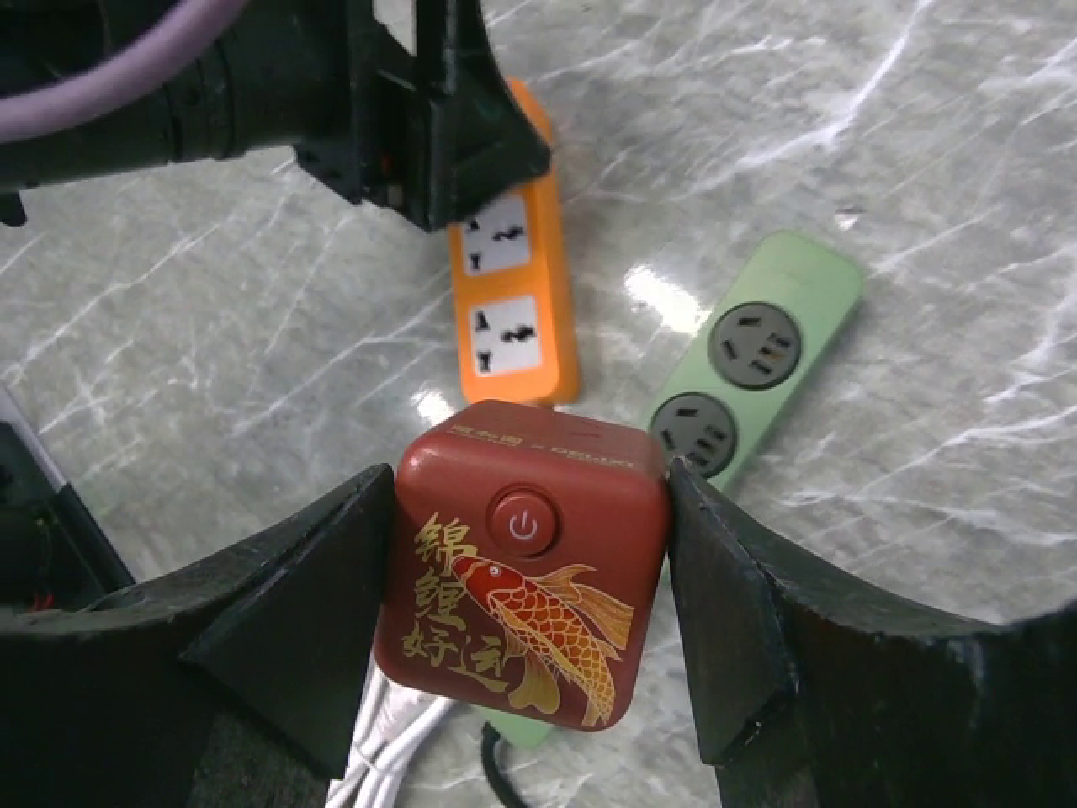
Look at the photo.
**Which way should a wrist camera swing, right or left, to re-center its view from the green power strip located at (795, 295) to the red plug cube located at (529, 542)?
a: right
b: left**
b

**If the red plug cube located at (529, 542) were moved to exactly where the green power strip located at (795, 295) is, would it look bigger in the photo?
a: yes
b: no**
b

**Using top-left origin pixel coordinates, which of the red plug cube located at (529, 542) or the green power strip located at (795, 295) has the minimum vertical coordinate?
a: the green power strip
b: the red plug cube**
a

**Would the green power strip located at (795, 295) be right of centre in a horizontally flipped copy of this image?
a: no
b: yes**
a

